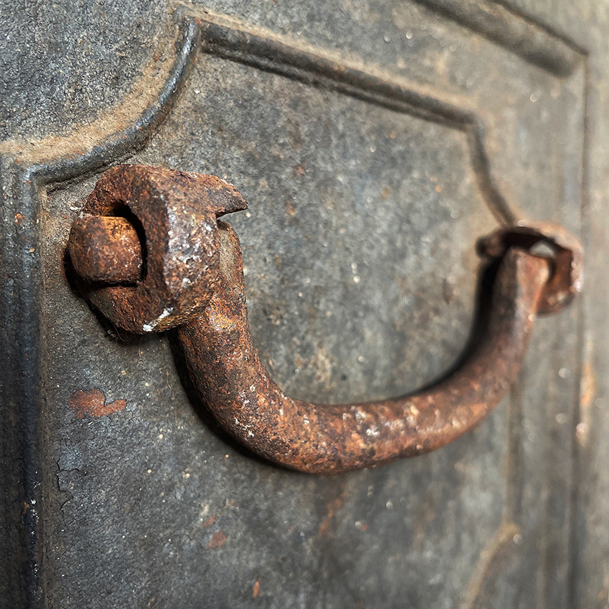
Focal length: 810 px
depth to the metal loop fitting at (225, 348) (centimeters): 14.7
